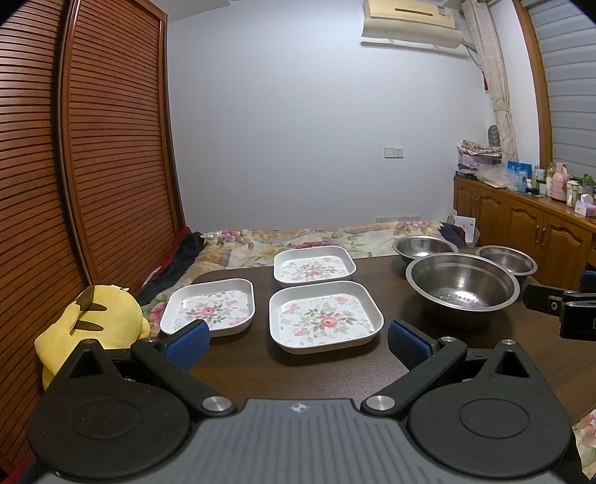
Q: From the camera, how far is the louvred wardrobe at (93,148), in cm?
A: 67.0
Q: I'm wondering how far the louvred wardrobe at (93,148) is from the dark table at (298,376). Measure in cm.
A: 93.5
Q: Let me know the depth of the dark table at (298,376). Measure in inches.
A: 11.1
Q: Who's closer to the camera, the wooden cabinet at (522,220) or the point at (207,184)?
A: wooden cabinet at (522,220)
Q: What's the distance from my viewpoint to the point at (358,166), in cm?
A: 211.8
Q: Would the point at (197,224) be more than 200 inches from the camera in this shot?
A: No.
